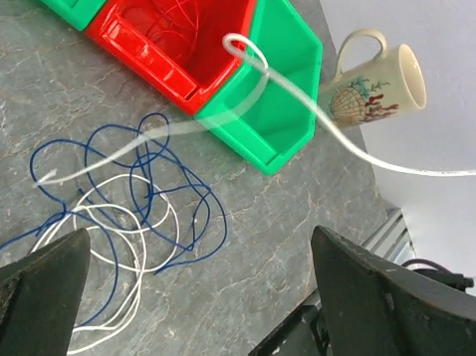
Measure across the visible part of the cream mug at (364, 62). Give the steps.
Physical span ≈ 12.6 cm
Endpoints: (356, 30), (379, 119)
Apparent span = √((379 − 356)² + (119 − 30)²) = 92 px
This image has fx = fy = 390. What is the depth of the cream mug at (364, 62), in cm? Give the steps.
Distance = focal length × physical span / apparent span = 390 × 12.6 / 92 = 53.4 cm
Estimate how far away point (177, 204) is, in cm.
37.2
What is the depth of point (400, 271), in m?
0.10
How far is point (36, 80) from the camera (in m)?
0.30
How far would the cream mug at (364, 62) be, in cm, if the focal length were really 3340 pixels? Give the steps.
Distance = focal length × physical span / apparent span = 3340 × 12.6 / 92 = 457.4 cm
